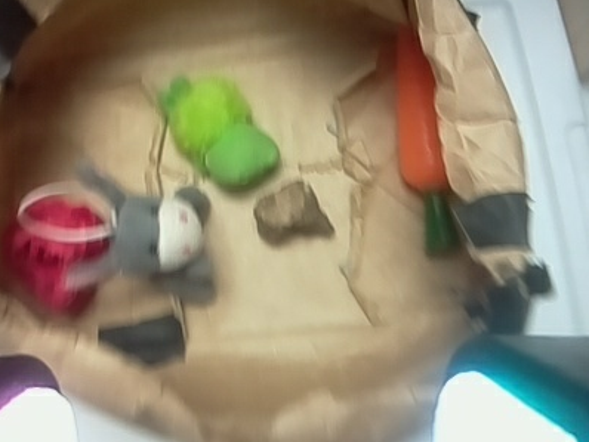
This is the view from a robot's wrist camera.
Prompt: If you packed items into a bag while scanning the picture left to right, would the green plush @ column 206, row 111 go in after the orange carrot-shaped toy?
Response: no

Prompt: Which side of the green plush would I tap, left or right as seen in the image, to move it closer to the orange carrot-shaped toy?
Response: left

Prompt: For an arm entering from the left edge of the camera's view, which of the grey plush mouse or the rock is first in line?
Response: the grey plush mouse

Prompt: To slide the rock toward the grey plush mouse, which way should I push it, left or right, from the camera's view?
Response: left

